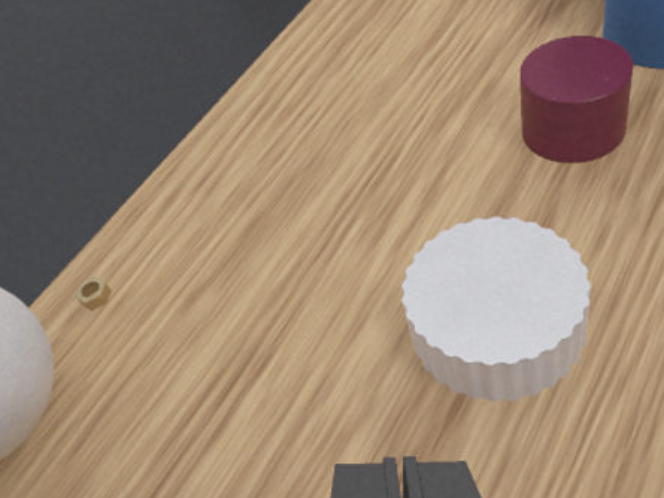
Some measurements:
From the camera, how far is the cylinder seen at [575, 99]?
about 22.0 cm
When you look at this picture and think about how far things are from the camera, which would you say is nearer, the cap seen at [497, 307] or point [481, 131]?
the cap seen at [497, 307]
How far into the scene is point [205, 449], counting from the camera?
about 20.0 cm
Let me know how far beyond point [525, 397] point [639, 78] sits along the viewing direction.
about 6.9 cm
